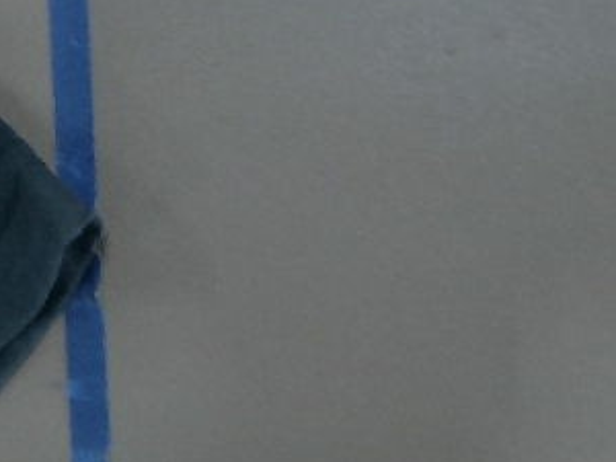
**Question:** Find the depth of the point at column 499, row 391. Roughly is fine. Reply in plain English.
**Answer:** The image puts the point at column 499, row 391 at a depth of 0.22 m.

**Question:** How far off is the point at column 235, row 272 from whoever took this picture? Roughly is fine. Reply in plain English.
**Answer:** The camera is separated from the point at column 235, row 272 by 0.22 m.

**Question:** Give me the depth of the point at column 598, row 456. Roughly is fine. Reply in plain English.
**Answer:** The point at column 598, row 456 lies at roughly 0.21 m from the camera.

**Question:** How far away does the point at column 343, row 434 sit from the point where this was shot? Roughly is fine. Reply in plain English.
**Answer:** The point at column 343, row 434 lies at roughly 0.22 m from the camera.

